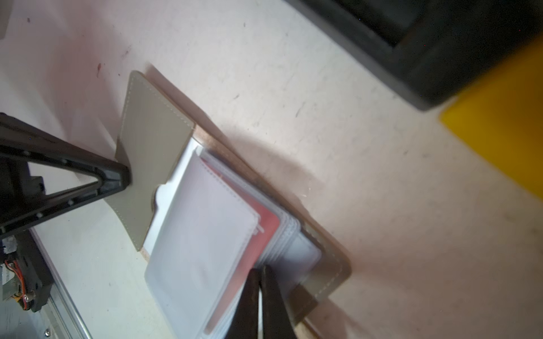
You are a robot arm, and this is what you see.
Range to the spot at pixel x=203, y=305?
11 cm
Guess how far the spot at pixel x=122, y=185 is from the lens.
13 cm
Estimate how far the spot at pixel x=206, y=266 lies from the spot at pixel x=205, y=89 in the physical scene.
9 cm
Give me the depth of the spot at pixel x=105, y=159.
13 cm
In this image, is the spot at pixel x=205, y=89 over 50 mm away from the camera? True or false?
true
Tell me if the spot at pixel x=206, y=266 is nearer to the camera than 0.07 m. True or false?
false
